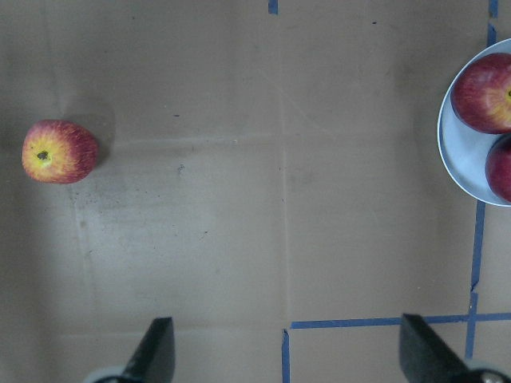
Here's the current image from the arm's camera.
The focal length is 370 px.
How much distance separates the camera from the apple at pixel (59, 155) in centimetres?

The depth is 36.9 centimetres.

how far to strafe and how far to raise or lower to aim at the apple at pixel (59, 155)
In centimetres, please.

The offset is 21.1 centimetres to the left and 7.5 centimetres up.

